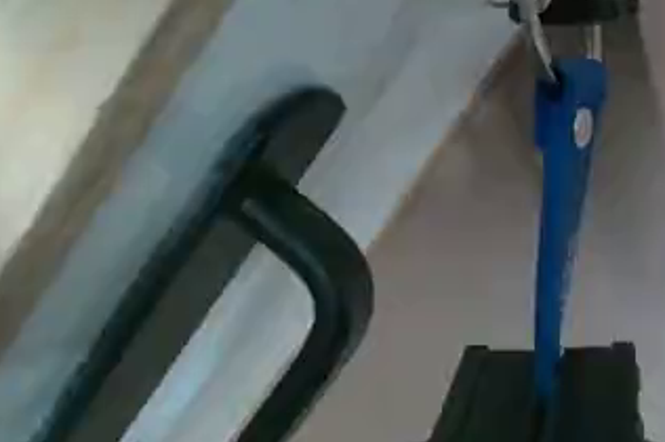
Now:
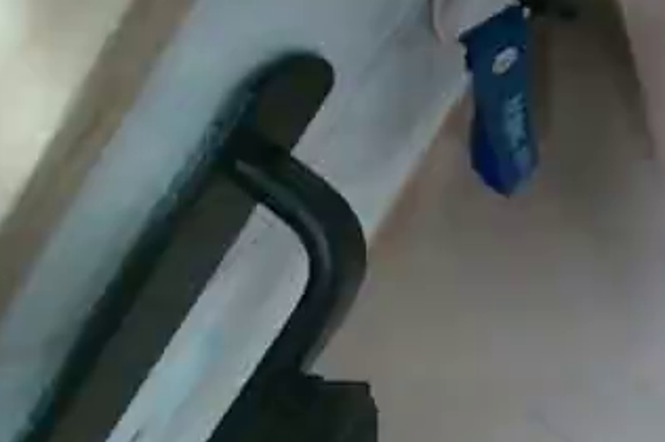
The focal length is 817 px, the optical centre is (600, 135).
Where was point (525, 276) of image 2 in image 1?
[528, 282]
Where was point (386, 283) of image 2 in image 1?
[388, 282]
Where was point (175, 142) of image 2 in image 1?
[178, 184]
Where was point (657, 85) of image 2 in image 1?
out of view
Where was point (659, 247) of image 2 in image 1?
out of view
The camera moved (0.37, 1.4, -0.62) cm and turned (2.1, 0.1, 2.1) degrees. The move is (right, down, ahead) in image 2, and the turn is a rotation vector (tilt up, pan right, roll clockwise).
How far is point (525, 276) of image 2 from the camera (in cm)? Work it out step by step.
In image 1: (528, 282)
Lens distortion: small
Corrected for the turn = (528, 282) rotated by (-2.1, -0.1, -2.1) degrees = (532, 316)
Parallax in y = 316 - 276 = 40 px
Pixels from centre = 316 - 135 = 181 px
Depth = (focal length * move down - pixels from centre * move ahead) / parallax = (817 * 1.4 - 181 * (-0.62)) / 40 = (1143.8 - (-112.22)) / 40 = 1256.02 / 40 = 31.4 cm
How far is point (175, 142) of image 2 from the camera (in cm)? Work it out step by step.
In image 1: (178, 184)
Lens distortion: small
Corrected for the turn = (178, 184) rotated by (-2.1, -0.1, -2.1) degrees = (177, 230)
Parallax in y = 230 - 142 = 88 px
Pixels from centre = 230 - 135 = 95 px
Depth = (focal length * move down - pixels from centre * move ahead) / parallax = (817 * 1.4 - 95 * (-0.62)) / 88 = (1143.8 - (-58.9)) / 88 = 1202.7 / 88 = 13.7 cm
